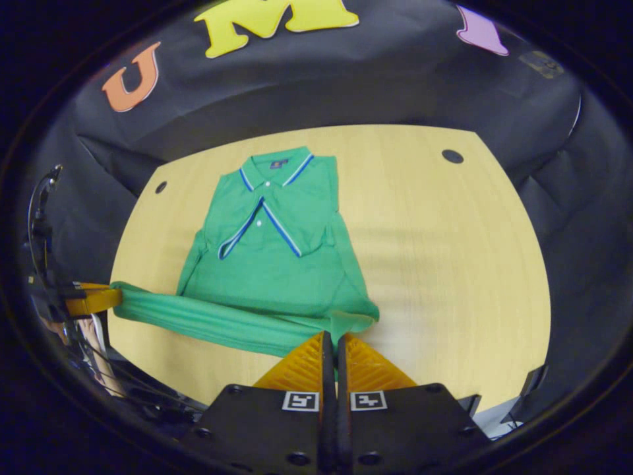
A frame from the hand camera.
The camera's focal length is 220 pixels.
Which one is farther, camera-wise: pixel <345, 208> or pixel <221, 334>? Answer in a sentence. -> Pixel <345, 208>, it's more distant.
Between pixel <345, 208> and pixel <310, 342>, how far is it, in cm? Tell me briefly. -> Close to 28.6 cm.
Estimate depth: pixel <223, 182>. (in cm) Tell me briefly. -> 47.3 cm from the camera.
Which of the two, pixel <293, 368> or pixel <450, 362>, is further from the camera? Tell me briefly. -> Looks like pixel <450, 362>.
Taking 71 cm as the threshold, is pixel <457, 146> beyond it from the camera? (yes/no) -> No
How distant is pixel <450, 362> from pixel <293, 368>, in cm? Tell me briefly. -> About 26.5 cm.
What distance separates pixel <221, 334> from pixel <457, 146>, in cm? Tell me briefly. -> Close to 67.4 cm.
